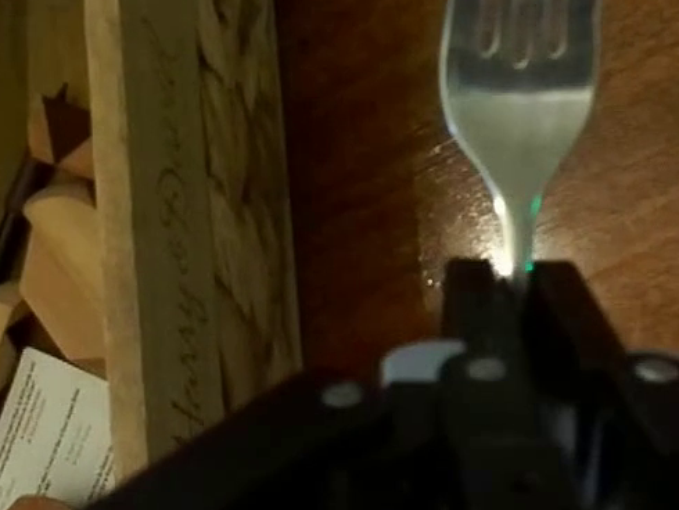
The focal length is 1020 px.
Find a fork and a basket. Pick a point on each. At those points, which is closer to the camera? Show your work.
Fork: at (523, 111), depth ≈ 17.3 cm
Basket: at (142, 133), depth ≈ 27.2 cm
Comparison: 17.3 < 27.2
Closer: fork
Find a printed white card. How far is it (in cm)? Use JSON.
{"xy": [51, 430], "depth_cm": 38.0}
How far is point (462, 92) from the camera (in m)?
0.175
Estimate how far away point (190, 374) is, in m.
0.278
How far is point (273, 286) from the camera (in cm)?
34.0
